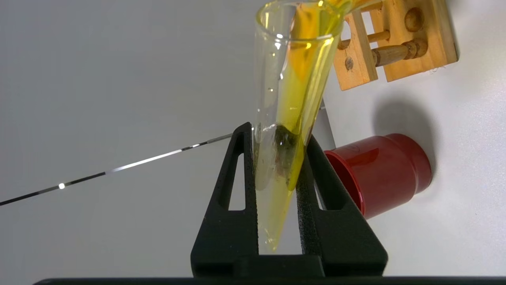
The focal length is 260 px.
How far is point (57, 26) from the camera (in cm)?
33.4
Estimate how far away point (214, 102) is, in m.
0.385
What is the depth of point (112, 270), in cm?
35.8
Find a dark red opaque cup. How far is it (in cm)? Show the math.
Pixel: (380, 164)
Endpoints: (368, 137), (398, 205)
Apparent size = √((398 - 368)² + (205 - 137)²) = 74 px
Actual size ≈ 7.3 cm
Distance from the camera = focal length × actual size / apparent size = 260 × 7.3 / 74 = 25.6 cm
